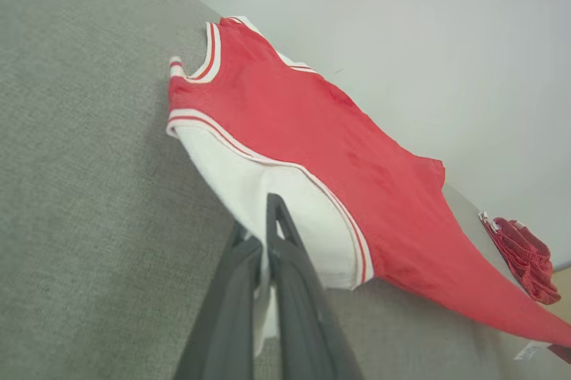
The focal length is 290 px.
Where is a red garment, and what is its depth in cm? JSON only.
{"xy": [524, 250], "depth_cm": 50.0}
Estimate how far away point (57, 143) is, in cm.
15.5
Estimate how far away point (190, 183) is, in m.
0.188
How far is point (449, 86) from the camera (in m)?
0.655
